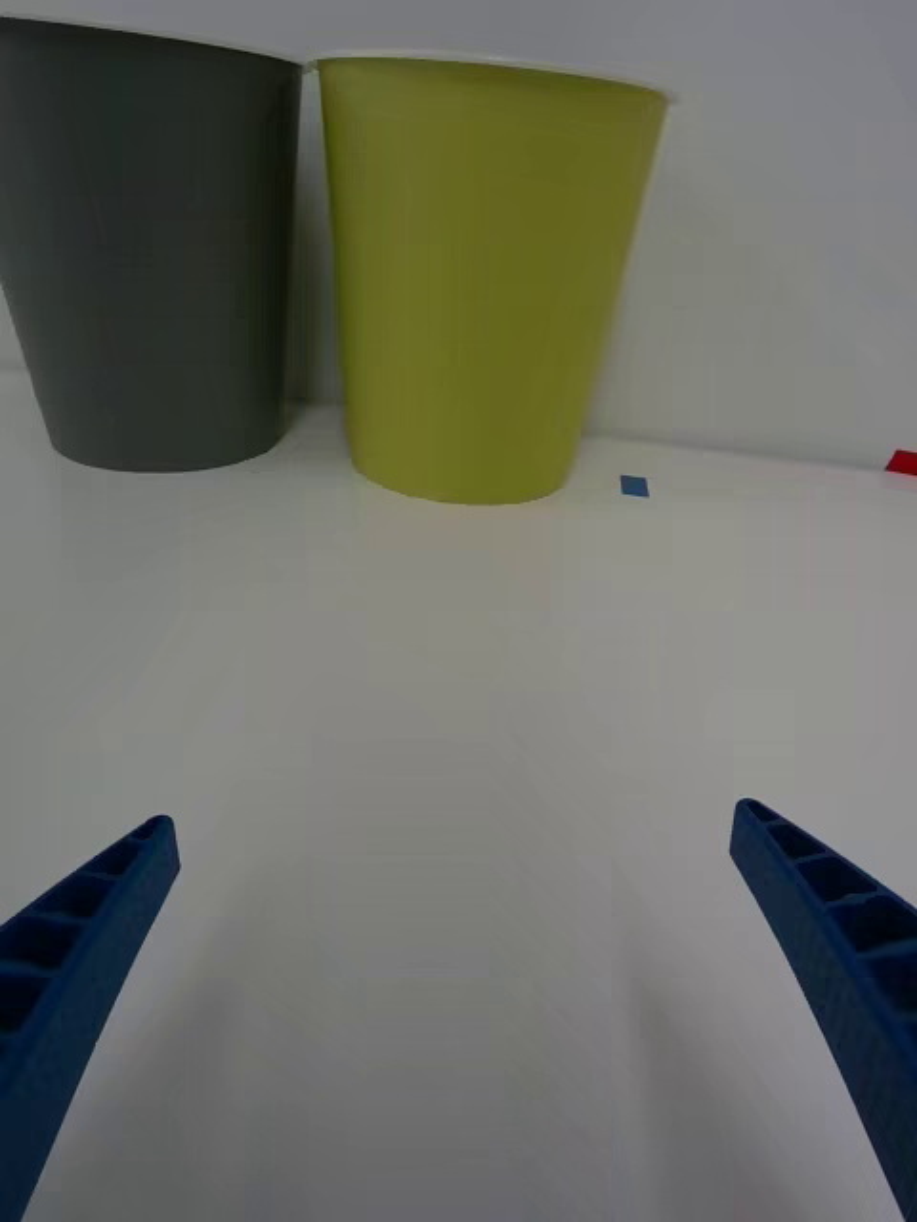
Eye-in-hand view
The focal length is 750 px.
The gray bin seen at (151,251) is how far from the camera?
402 millimetres
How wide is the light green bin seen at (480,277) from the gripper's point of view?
169 millimetres
